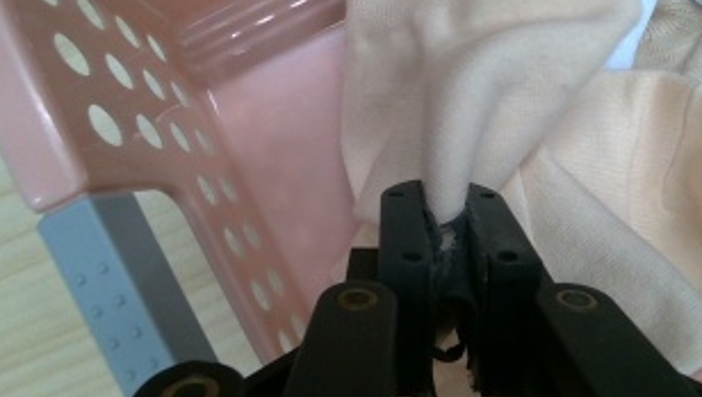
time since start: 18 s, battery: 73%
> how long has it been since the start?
18 seconds
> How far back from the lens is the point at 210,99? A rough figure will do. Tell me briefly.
Maybe 0.17 meters.
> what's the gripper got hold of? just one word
cloth
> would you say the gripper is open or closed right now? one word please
closed
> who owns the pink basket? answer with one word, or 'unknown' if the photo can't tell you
unknown
